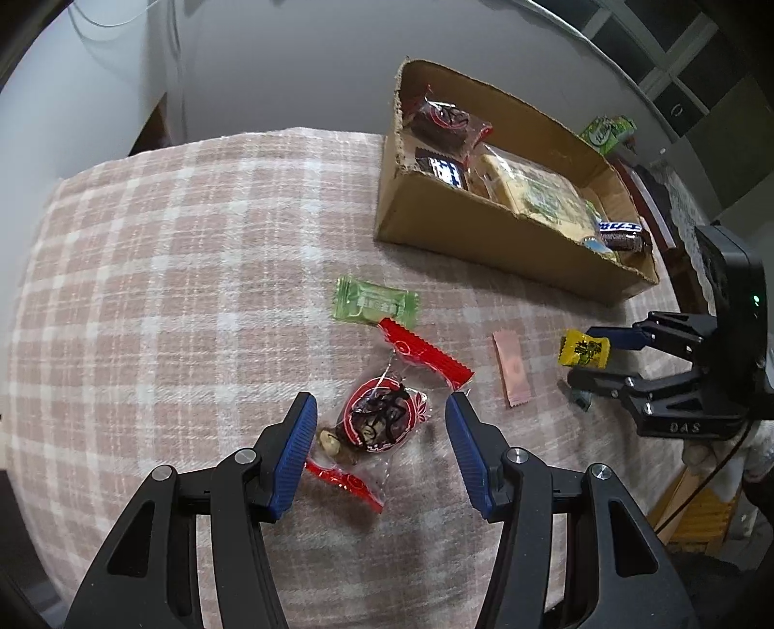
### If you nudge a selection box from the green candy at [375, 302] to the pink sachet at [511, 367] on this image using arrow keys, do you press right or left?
right

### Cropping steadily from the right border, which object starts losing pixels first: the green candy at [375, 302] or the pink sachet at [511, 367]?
the pink sachet

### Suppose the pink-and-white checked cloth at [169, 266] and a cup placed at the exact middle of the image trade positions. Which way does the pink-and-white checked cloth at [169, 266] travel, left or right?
right

